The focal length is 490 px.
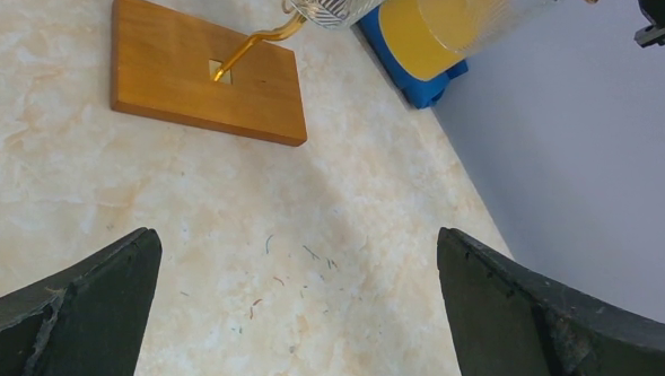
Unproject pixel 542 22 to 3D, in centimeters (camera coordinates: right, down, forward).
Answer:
(31.2, -24.9, 74.5)

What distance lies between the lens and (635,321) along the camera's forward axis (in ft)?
0.287

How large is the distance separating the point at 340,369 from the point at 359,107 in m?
0.341

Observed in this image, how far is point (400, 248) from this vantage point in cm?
61.8

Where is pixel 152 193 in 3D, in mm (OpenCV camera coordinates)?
(-159, 5, 419)

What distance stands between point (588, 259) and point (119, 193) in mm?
728

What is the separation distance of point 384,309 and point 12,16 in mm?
467

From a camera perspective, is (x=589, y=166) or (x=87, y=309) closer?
(x=87, y=309)

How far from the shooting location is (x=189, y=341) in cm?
39.5

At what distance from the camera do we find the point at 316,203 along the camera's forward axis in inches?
21.55

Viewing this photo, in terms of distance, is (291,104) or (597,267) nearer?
(291,104)

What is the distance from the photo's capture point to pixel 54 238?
1.154 ft

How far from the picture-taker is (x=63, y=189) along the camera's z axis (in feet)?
1.211

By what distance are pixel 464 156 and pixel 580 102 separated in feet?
0.613

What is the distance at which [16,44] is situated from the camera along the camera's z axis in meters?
0.382

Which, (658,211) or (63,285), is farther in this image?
(658,211)

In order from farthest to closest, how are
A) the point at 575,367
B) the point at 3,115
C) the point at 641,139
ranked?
the point at 641,139 > the point at 3,115 > the point at 575,367

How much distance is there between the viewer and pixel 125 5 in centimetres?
44.5

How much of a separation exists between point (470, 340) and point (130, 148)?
37.2 cm

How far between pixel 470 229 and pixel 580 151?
0.213 m

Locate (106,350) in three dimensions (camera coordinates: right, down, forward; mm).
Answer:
(-51, 36, 106)

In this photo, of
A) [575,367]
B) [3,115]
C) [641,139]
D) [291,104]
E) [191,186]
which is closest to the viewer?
[575,367]

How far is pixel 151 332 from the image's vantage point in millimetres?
377
